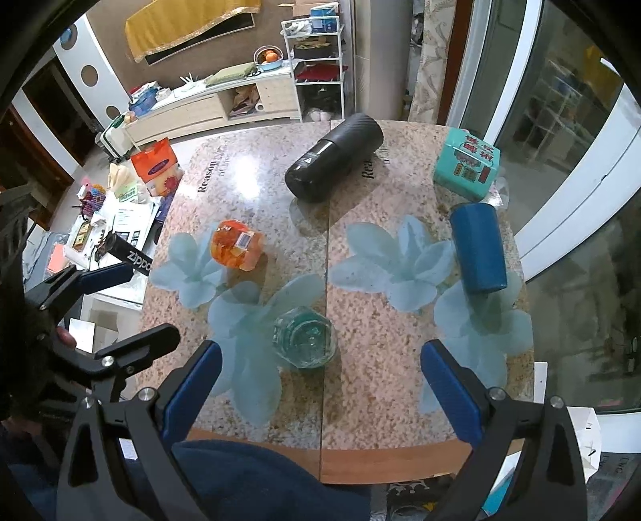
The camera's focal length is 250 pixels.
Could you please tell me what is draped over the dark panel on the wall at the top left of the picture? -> It is a yellow cloth.
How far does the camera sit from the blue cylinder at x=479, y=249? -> Approximately 271 mm.
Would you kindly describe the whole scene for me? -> A speckled stone-look table with pale blue flower designs holds several small containers, seen between black gripper arms. Behind it is a room with a long white cabinet, a white shelf rack and a cluttered surface on the left. White-framed glass panels stand on the right.
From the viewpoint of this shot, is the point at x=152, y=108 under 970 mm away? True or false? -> false
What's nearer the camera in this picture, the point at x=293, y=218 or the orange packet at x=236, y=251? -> It looks like the orange packet at x=236, y=251 is nearer.
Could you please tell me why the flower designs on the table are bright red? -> They're actually pale blue.
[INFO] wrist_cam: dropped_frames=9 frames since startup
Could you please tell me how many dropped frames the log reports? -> The log reports 9 dropped frames.
